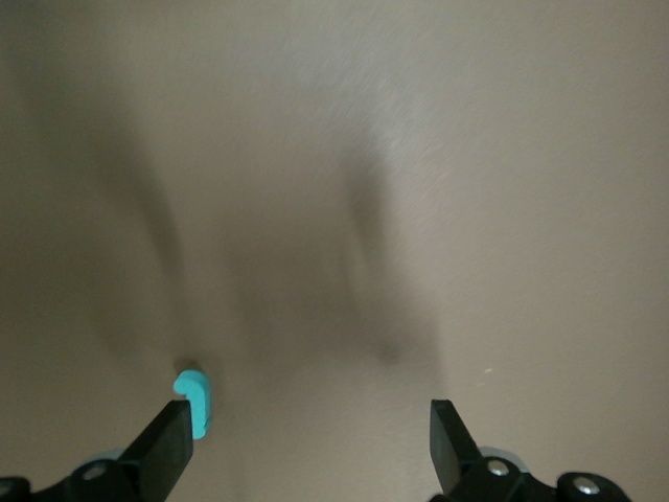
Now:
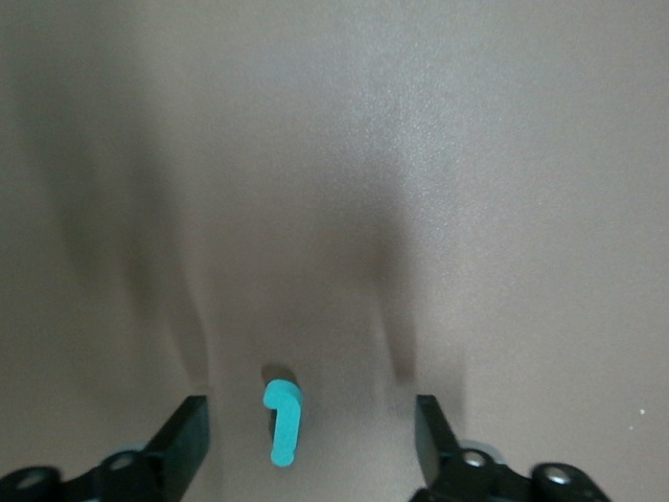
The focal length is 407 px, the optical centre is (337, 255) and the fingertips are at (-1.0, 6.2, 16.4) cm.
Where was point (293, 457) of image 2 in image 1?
[204, 432]
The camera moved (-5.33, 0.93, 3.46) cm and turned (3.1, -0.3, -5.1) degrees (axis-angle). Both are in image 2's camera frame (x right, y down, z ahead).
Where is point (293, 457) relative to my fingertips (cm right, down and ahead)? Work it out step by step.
Same point in image 1: (204, 432)
Lens distortion: small
With the camera's turn undone = (204, 432) rotated by (-3.1, 0.3, 5.1) degrees = (187, 446)
Shift in x = 187 - 293 = -106 px
Pixels from centre = 187 - 337 = -150 px
Depth = (focal length * move right - pixels from centre * move ahead) / shift = (407 * (-5.33) - (-150) * 3.46) / (-106) = (-2169.31 - (-519)) / (-106) = -1650.31 / (-106) = 15.6 cm
Right of the camera = (x - centre x) * depth / focal length = (293 - 337) * 15.6 / 407 = -1.7 cm
Down from the camera = (y - centre y) * depth / focal length = (457 - 255) * 15.6 / 407 = 7.7 cm
Offset = (right, down, depth) - fingertips = (-1.7, 7.7, 15.6) - (-1.0, 6.2, 16.4) = (-0.7, 1.5, -0.8) cm
Between the fingers? maybe
